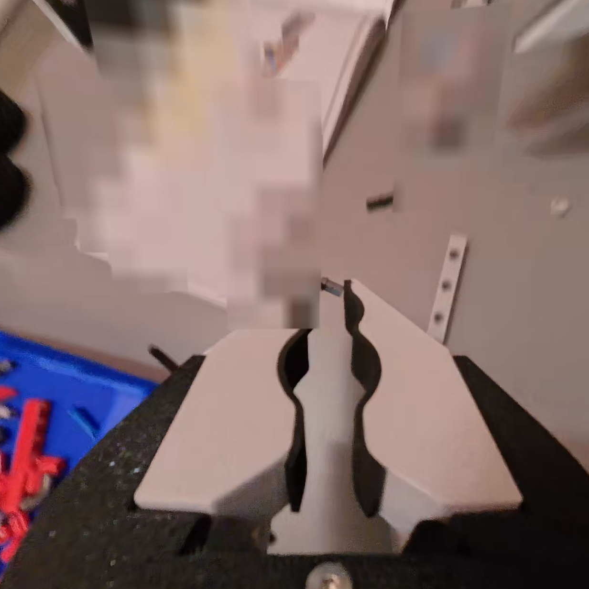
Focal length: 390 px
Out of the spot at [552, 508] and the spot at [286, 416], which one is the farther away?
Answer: the spot at [286, 416]
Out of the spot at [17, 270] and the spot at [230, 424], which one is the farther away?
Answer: the spot at [17, 270]
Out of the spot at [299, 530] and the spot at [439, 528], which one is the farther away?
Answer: the spot at [299, 530]
